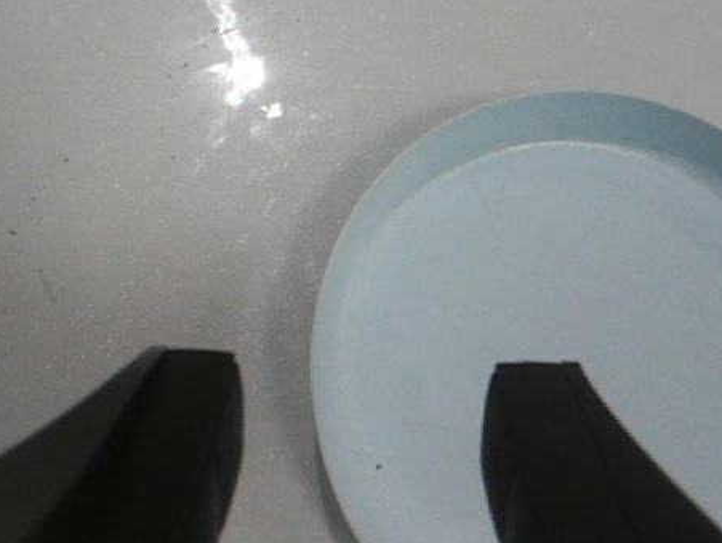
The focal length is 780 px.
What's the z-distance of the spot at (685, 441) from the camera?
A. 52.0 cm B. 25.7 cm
B
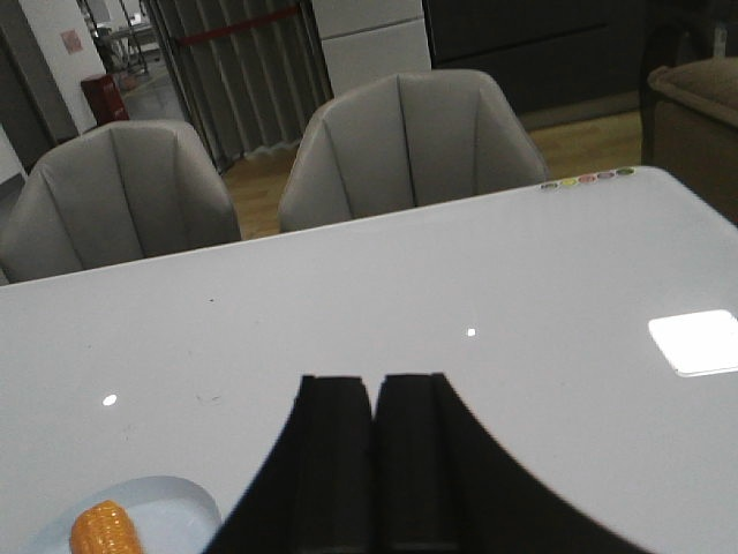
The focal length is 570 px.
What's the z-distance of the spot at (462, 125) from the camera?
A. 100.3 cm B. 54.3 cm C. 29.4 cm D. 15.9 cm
A
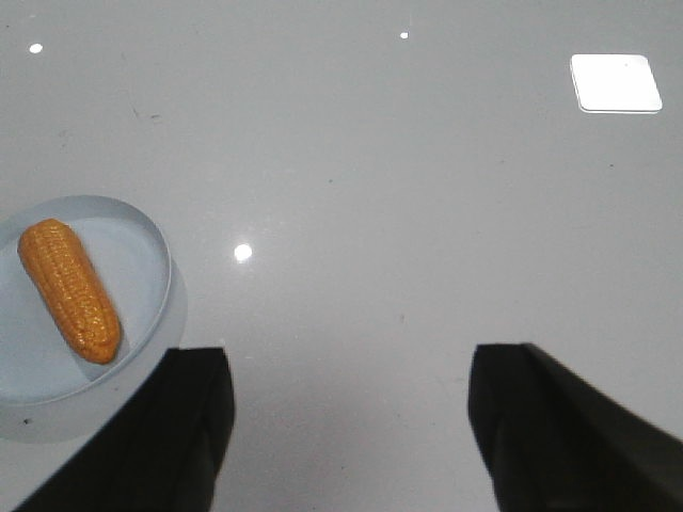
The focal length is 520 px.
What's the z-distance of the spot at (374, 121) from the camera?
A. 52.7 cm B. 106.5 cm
A
